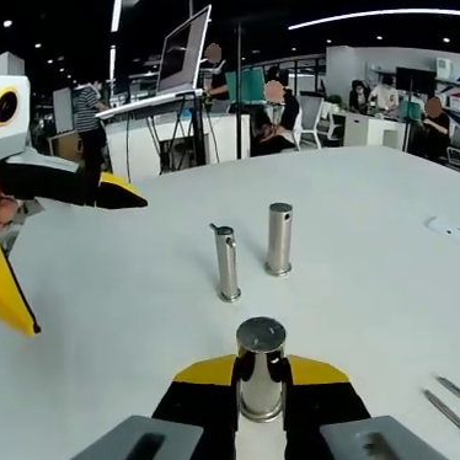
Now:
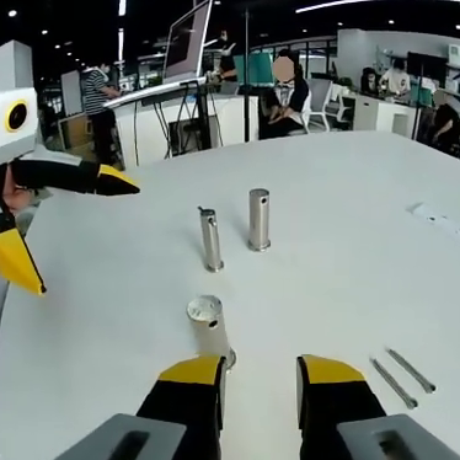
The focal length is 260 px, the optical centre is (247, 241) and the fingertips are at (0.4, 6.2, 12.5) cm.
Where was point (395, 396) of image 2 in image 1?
[450, 424]
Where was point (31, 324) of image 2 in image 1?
[20, 361]
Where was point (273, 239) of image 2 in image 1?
[294, 262]
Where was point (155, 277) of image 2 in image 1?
[162, 307]
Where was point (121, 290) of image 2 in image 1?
[122, 323]
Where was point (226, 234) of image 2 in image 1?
[242, 257]
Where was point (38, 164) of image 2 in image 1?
[28, 169]
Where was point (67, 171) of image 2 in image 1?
[62, 178]
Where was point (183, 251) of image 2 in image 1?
[195, 277]
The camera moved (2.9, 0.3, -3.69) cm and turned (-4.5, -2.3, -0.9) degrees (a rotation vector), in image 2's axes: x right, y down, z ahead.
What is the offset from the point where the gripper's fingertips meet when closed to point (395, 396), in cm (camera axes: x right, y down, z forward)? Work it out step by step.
Same point in image 1: (450, 424)
Lens distortion: too large to triangulate
Estimated depth ≈ 13.9 cm
Right of the camera ≈ 10.6 cm
Down from the camera ≈ 11.1 cm
Offset = (right, down, depth) − fingertips = (10.6, 11.1, 13.9) − (0.4, 6.2, 12.5) = (10.2, 4.9, 1.4) cm
Between the fingers? no
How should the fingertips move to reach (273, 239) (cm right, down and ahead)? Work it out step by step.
Same point in image 1: (294, 262)
Lens distortion: small
Without the rotation = (294, 262) rotated by (4.5, 2.3, 0.9) degrees = (305, 242)
Shift in x = 305 − 273 = 32 px
Pixels from centre = 305 − 247 = 58 px
Depth = (focal length × move right − pixels from centre × move ahead) ÷ shift = (260 × 2.9 − 58 × (-3.69)) ÷ 32 = (754 − (-214.02)) ÷ 32 = 968.02 ÷ 32 = 30.3 cm
Right of the camera = (x − centre x) × depth ÷ focal length = (273 − 247) × 30.3 ÷ 260 = 3.0 cm
Down from the camera = (y − centre y) × depth ÷ focal length = (239 − 241) × 30.3 ÷ 260 = -0.2 cm
Offset = (right, down, depth) − fingertips = (3.0, -0.2, 30.3) − (0.4, 6.2, 12.5) = (2.6, -6.4, 17.8) cm
Between the fingers? no
